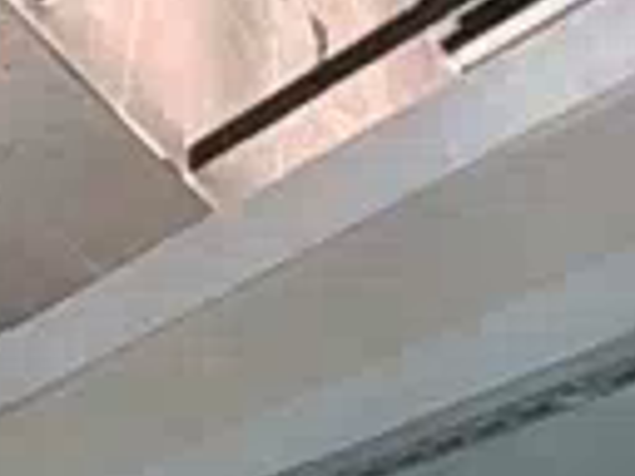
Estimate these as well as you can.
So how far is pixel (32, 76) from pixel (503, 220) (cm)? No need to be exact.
~93 centimetres
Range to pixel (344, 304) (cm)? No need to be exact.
~31 centimetres
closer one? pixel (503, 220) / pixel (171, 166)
Pixel (503, 220)
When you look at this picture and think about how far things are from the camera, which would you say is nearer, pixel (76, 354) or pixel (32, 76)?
Pixel (76, 354)
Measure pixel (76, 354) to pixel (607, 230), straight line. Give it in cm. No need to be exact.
~16 centimetres
